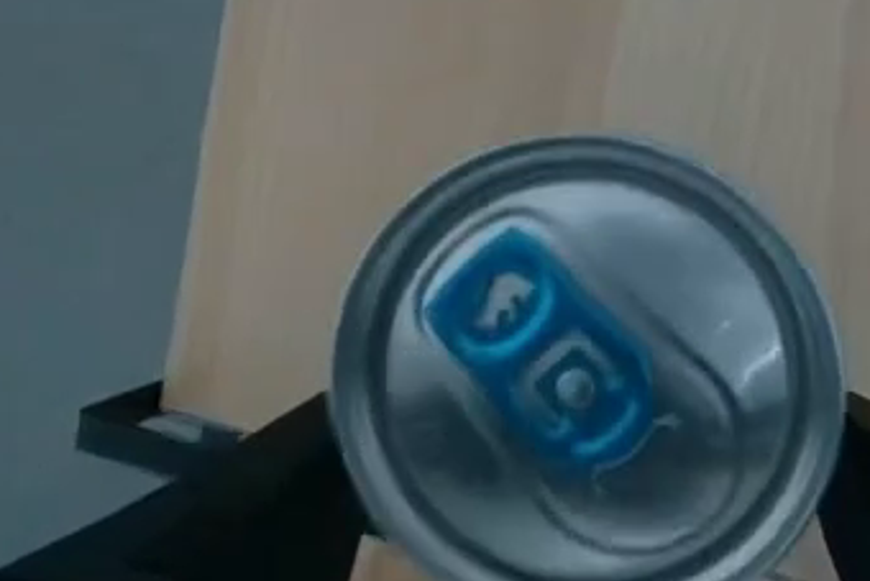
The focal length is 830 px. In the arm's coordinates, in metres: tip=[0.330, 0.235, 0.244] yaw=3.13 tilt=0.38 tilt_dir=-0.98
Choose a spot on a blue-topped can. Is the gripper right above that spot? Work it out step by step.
Blue-topped can: pixel (589, 367)
Spot straight below the gripper: (611, 432)
Gap right in the image ≈ 0.001 m
Gap up in the image ≈ 0.012 m
Image right, in the arm's axes = (cos(yaw), sin(yaw)) = (cos(3.13), sin(3.13)) = (-1.000, 0.012)
Image up, in the arm's axes = (-sin(yaw), cos(yaw)) = (-0.012, -1.000)
Move = gap right × image right + gap up × image up = 0.001 × (-1.000, 0.012) + 0.012 × (-0.012, -1.000) = (-0.001, -0.012) m
New position = tip + move = (0.330, 0.235) + (-0.001, -0.012) = (0.329, 0.223) m
Distance to move = √((-0.001)² + (-0.012)²) = 0.012 m
Lined up (within 0.02 m)? 0.012 < 0.02, so yes
